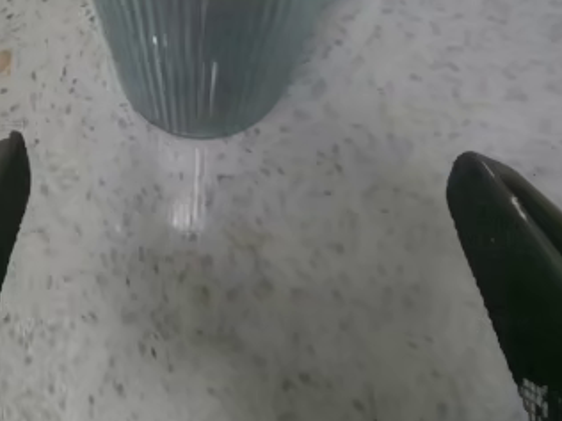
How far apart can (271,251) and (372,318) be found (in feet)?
0.145

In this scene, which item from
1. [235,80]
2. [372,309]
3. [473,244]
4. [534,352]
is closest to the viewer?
[534,352]

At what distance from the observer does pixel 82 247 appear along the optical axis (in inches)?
8.37

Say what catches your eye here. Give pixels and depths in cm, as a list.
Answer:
- cup (210, 15): 14.9 cm

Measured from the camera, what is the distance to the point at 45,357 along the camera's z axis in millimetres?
197

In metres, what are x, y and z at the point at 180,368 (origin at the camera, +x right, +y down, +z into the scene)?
(-0.036, 0.056, 0.205)

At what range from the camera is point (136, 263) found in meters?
0.214

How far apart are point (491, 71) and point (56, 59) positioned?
0.191 metres

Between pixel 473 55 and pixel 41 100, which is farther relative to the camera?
pixel 473 55

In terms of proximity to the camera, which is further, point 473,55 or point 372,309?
point 473,55

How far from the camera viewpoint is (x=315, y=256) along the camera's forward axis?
22.6 cm

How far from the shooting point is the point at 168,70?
7.03 inches

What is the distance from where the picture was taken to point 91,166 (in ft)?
0.735

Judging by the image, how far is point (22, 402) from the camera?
191 mm

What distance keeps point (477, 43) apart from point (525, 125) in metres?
0.043

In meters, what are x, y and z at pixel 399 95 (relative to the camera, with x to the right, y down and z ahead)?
(0.049, -0.050, 0.256)

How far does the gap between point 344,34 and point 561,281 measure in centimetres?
19.1

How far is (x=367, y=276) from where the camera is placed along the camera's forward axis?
0.227 m
